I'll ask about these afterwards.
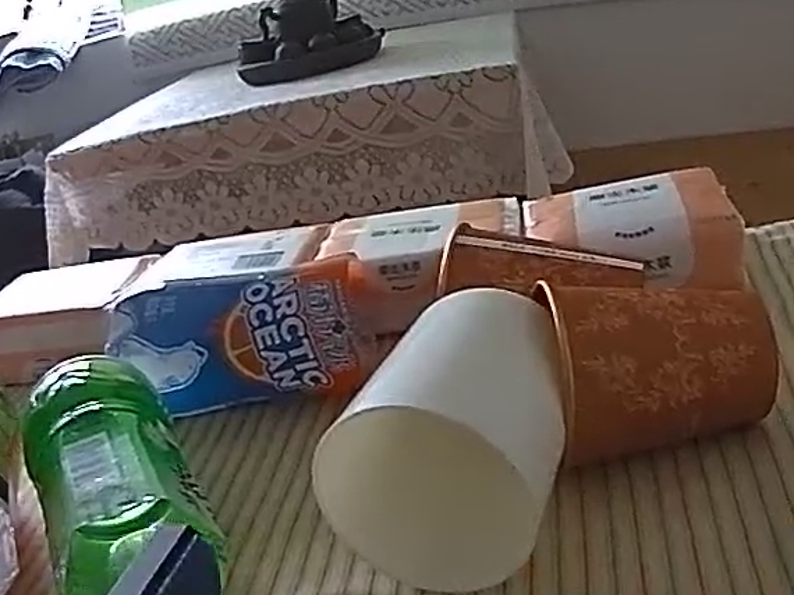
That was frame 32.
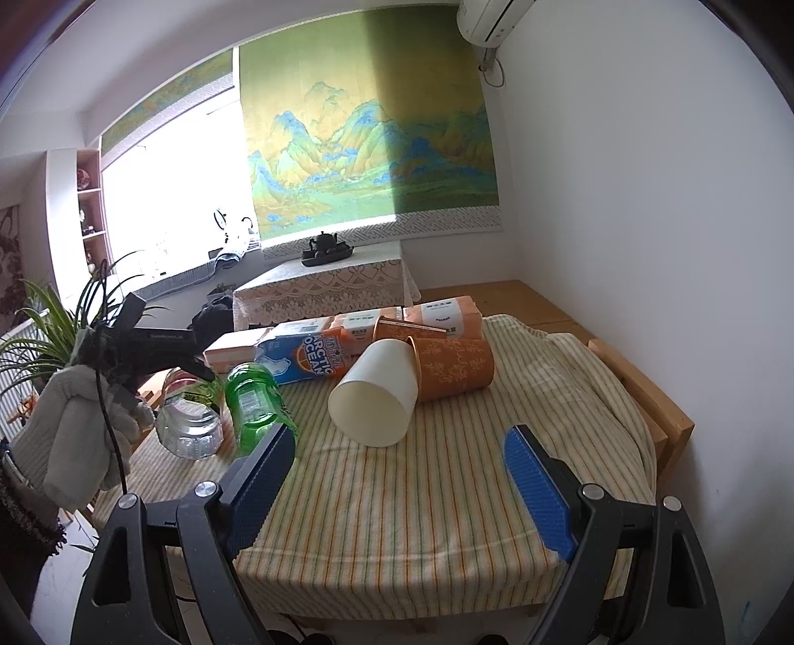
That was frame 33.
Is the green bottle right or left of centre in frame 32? left
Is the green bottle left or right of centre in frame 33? left
